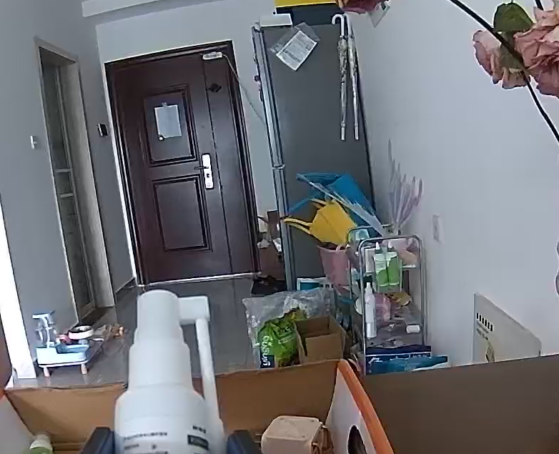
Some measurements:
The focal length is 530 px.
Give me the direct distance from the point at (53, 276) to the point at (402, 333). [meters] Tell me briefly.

Estimated: 2.24 m.

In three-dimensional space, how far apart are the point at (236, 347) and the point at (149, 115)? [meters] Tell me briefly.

I'd say 2.57 m.

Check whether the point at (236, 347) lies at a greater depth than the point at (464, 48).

Yes

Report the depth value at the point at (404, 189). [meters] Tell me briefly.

Roughly 2.25 m from the viewpoint.

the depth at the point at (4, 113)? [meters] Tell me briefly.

The point at (4, 113) sits about 2.72 m away.

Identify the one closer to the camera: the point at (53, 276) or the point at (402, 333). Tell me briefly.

Closer: the point at (402, 333)

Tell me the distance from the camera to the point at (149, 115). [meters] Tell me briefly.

4.69 m from the camera.

